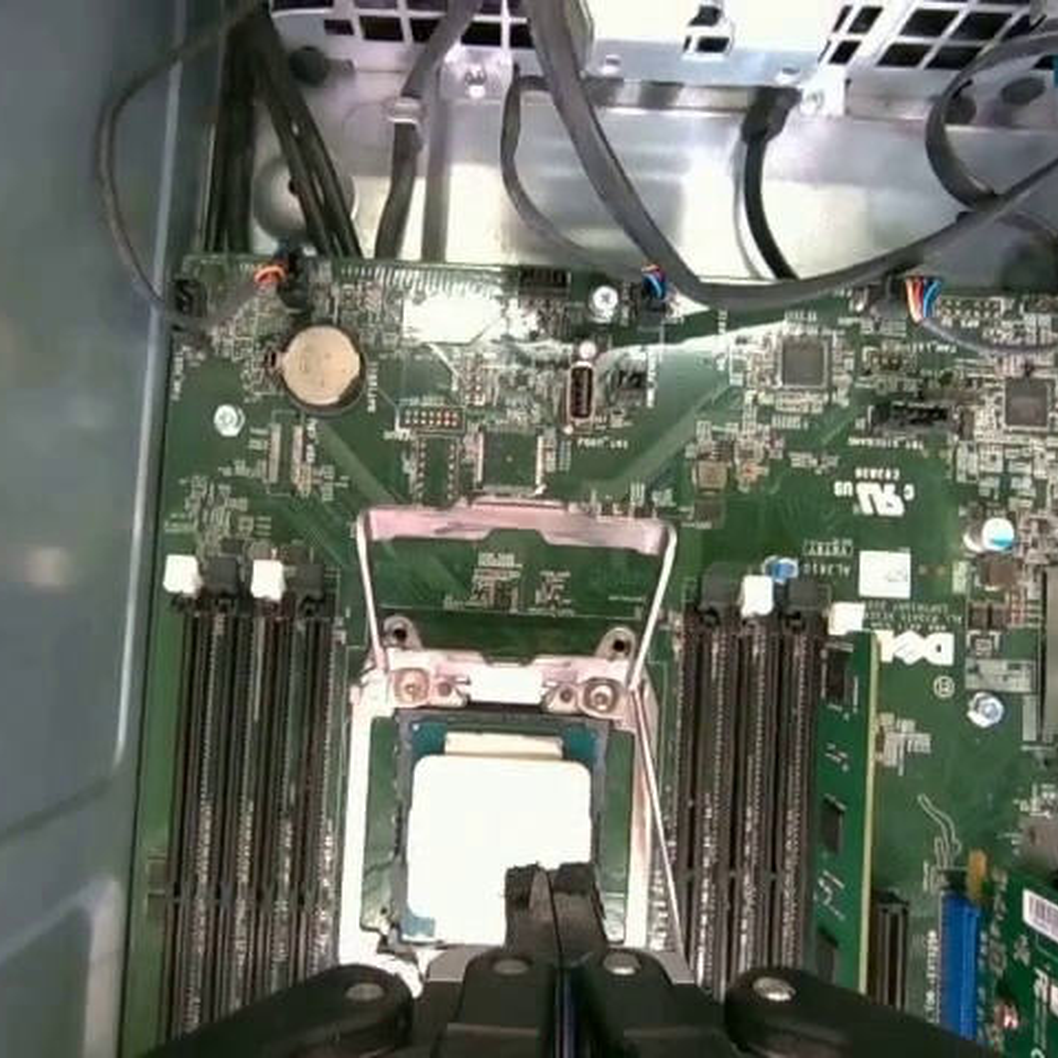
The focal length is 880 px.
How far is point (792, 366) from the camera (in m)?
0.22
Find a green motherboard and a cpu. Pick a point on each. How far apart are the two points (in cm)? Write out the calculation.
Green motherboard: pixel (523, 441), depth ≈ 22.3 cm
Cpu: pixel (497, 847), depth ≈ 20.7 cm
Difference in the image plane ≈ 9.8 cm
Depth difference = 22.3 - 20.7 = 1.6 cm
Straight-line distance = √(difference in the image plane² + depth difference²) = √(9.8² + 1.6²) = 9.9 cm
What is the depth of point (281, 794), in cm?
21.6
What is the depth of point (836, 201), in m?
0.24
